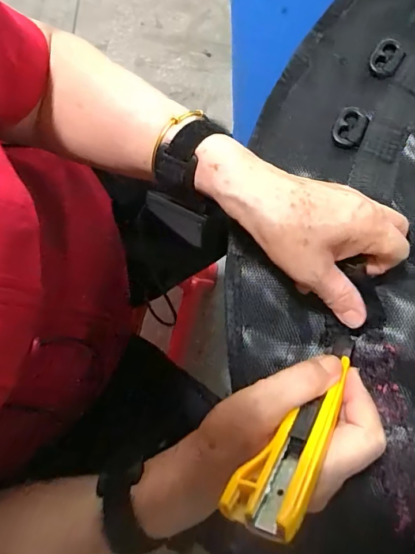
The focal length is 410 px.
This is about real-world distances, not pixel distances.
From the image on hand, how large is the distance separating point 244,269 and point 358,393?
0.129 m

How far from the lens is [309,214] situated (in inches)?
10.46

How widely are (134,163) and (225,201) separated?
0.293 feet

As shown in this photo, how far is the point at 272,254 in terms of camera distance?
0.283 m

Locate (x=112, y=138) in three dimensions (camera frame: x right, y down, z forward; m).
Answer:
(-0.073, -0.112, 0.327)

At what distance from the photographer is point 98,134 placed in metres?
0.333

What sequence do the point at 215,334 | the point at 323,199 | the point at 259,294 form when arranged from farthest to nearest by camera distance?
the point at 215,334 > the point at 259,294 > the point at 323,199

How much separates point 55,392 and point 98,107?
10.53 inches

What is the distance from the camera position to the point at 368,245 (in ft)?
0.900

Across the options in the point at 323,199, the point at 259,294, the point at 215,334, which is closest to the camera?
the point at 323,199

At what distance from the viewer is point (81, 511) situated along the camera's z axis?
0.314 meters

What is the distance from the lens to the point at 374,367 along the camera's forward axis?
31.6 cm

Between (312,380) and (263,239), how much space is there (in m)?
0.095

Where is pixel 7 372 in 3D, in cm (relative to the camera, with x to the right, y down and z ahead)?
(-11.9, 5.5, 28.2)

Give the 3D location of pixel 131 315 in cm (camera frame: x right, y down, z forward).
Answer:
(-9.5, 4.4, 57.8)

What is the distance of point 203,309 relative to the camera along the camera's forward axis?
106.2cm

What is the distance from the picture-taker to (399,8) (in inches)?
13.95

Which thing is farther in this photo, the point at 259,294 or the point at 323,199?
the point at 259,294

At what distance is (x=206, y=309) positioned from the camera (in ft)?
3.483

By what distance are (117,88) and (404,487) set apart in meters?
0.366

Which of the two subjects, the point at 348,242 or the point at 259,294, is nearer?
the point at 348,242

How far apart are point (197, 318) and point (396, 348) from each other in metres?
0.761
